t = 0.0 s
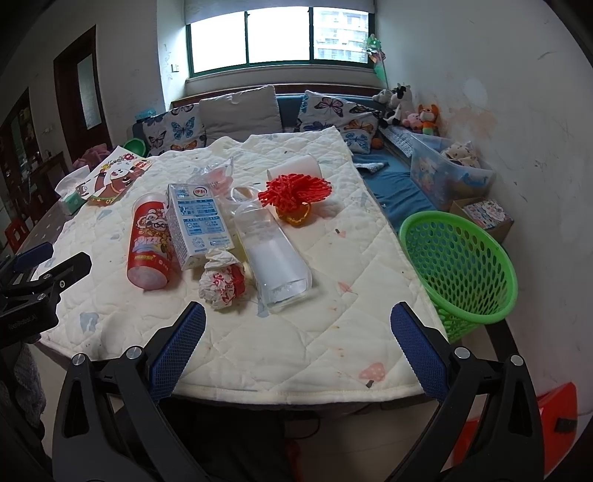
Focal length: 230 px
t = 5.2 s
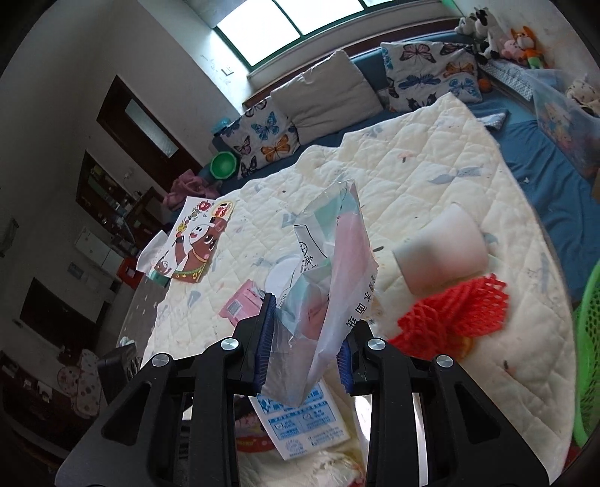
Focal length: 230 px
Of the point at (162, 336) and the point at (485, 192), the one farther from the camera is the point at (162, 336).
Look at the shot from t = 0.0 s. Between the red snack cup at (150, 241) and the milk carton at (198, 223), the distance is 2.7 inches.
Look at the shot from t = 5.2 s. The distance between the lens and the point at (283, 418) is 5.9 inches.
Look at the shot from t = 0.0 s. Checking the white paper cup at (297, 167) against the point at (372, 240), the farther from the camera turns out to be the white paper cup at (297, 167).
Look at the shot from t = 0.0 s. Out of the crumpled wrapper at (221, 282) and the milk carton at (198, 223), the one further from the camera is the milk carton.
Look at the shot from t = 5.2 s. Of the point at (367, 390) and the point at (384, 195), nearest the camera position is the point at (367, 390).
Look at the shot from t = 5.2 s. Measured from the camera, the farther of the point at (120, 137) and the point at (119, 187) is the point at (119, 187).
